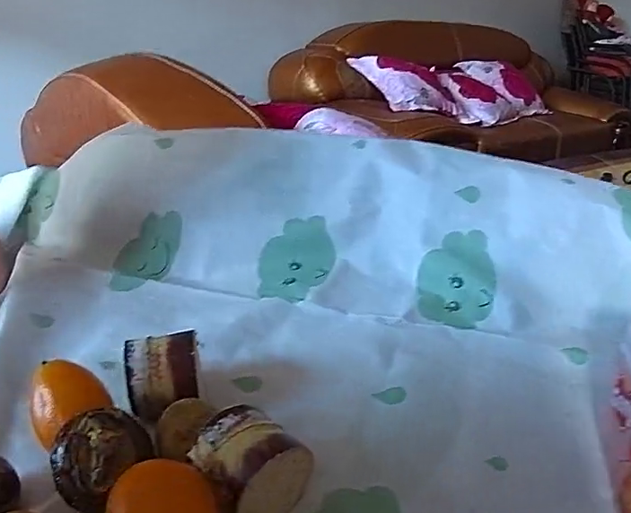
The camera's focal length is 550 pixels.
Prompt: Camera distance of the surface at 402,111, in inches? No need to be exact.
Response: It's about 89 inches away.

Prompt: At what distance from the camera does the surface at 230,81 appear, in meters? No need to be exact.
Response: Roughly 2.55 meters from the viewpoint.

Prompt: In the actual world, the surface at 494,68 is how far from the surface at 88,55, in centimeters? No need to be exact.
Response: roughly 207 centimeters

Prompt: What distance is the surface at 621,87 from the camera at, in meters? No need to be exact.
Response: That's 3.34 meters.

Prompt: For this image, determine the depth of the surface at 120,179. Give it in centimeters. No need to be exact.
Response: Maybe 36 centimeters.

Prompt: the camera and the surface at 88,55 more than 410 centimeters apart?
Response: no

